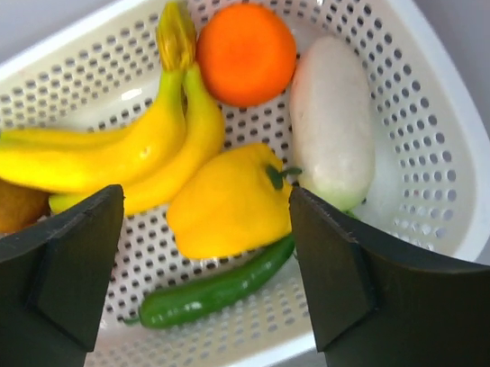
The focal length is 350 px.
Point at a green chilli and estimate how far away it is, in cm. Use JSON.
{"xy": [210, 290], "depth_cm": 26.0}
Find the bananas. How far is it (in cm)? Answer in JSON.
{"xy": [120, 149], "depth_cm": 24.3}
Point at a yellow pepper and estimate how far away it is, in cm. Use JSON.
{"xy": [228, 203], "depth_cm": 22.3}
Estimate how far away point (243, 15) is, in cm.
25.0
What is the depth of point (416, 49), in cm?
20.5
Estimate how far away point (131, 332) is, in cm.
29.1
